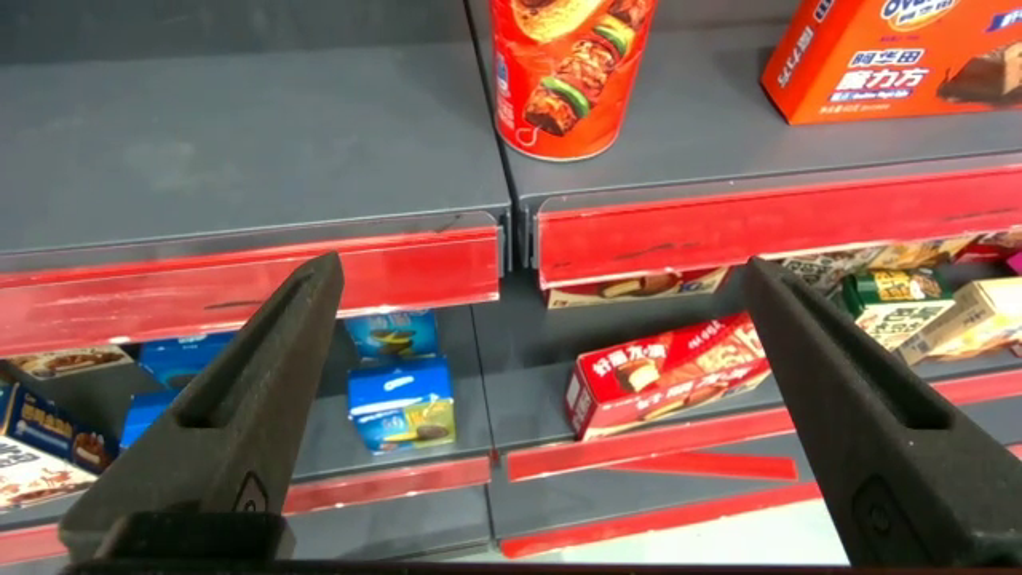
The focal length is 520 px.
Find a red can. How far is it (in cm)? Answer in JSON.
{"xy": [569, 42], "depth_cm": 20.9}
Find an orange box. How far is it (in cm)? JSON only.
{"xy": [879, 58], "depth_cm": 25.1}
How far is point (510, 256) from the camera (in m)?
0.263
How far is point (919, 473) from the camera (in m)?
0.069
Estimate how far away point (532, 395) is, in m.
0.630
